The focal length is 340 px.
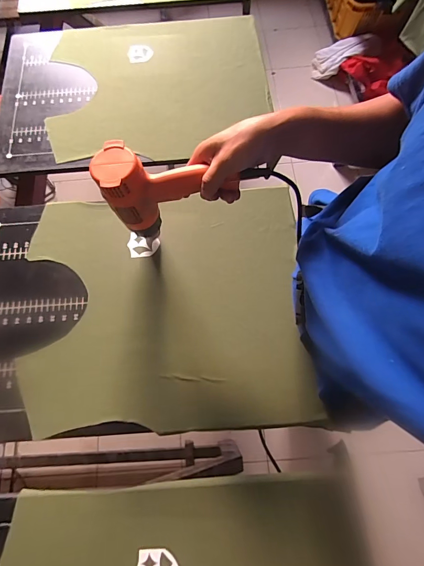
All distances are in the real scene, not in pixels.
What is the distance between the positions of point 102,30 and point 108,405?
80.8 centimetres

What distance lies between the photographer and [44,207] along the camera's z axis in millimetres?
610

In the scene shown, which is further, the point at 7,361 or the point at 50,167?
the point at 50,167

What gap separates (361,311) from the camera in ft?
1.174

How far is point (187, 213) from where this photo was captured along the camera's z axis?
24.00 inches

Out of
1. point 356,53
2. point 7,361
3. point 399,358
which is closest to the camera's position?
point 399,358

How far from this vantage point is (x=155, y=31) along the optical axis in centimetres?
71.3

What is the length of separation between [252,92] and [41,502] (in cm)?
80.8

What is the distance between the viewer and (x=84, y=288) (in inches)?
22.88

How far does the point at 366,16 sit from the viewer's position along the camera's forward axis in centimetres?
136.9

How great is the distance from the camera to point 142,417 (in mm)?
537

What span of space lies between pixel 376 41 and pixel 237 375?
65.66 inches

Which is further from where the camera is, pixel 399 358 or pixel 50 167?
pixel 50 167

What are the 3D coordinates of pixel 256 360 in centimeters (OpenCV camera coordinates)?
(6.8, 11.7, 57.2)

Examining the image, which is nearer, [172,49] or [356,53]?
[172,49]

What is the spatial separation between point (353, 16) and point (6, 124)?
5.018ft

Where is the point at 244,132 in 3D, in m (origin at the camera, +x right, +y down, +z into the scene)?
(0.037, -0.179, 0.380)

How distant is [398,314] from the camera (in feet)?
0.993

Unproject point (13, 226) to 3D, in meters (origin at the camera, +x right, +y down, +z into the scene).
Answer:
(-0.374, -0.108, 0.602)

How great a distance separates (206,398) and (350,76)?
160.0 cm

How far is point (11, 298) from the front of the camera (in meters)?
0.567

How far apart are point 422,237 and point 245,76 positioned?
0.612 m

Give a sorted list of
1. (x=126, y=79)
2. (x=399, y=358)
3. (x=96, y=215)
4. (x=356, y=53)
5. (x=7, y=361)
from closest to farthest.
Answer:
(x=399, y=358), (x=7, y=361), (x=96, y=215), (x=126, y=79), (x=356, y=53)
